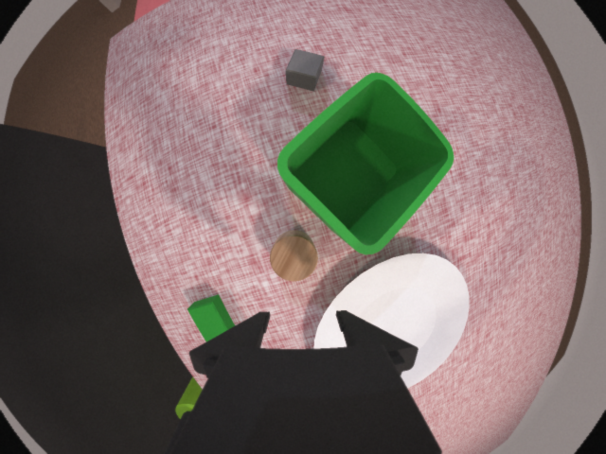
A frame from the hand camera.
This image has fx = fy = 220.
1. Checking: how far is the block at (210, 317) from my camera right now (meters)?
0.191 meters
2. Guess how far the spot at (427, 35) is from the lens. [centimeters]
18.0 centimeters
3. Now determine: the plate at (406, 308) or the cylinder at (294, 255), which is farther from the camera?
the plate
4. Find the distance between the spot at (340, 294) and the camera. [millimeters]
193 millimeters
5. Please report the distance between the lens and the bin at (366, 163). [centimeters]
19.7 centimeters
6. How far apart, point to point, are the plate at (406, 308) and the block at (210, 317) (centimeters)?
20.7 centimeters
